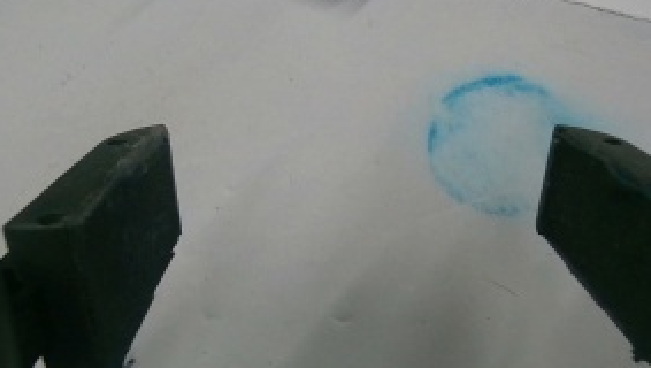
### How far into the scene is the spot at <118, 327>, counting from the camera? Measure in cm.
8.0

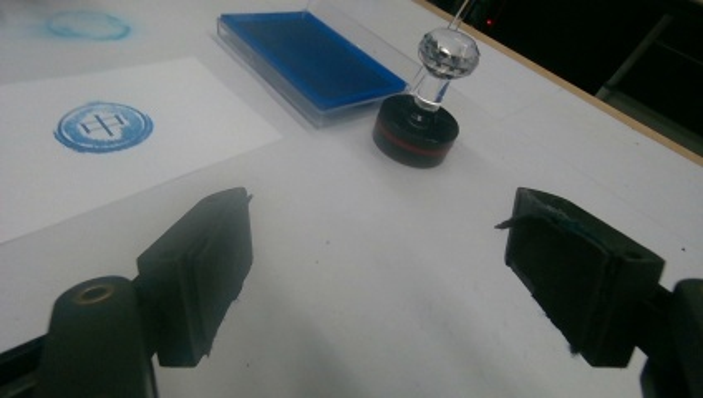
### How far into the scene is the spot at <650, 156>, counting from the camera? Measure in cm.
33.2

